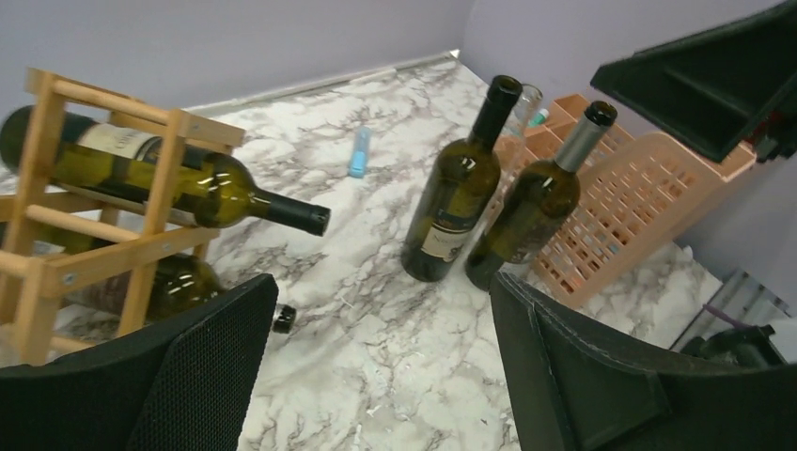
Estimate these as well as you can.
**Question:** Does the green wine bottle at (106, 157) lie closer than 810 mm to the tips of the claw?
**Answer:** yes

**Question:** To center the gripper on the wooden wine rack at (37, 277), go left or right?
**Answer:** left

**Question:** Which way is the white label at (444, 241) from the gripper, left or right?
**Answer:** right

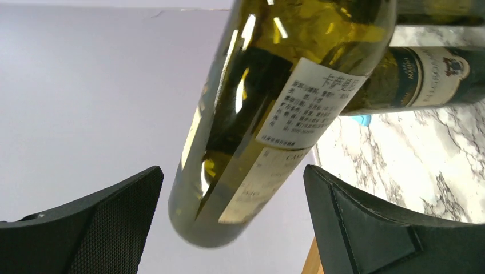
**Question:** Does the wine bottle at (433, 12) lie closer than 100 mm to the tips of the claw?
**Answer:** no

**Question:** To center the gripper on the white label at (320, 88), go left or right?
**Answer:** right

